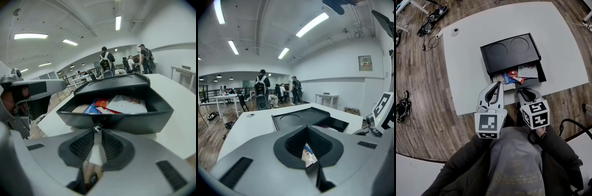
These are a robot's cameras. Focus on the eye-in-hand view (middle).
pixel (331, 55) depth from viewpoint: 1.83 m
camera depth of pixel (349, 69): 1.38 m
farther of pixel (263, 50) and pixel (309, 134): pixel (263, 50)
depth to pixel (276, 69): 4.11 m
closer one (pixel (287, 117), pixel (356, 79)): pixel (287, 117)
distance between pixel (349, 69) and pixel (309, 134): 2.48 m
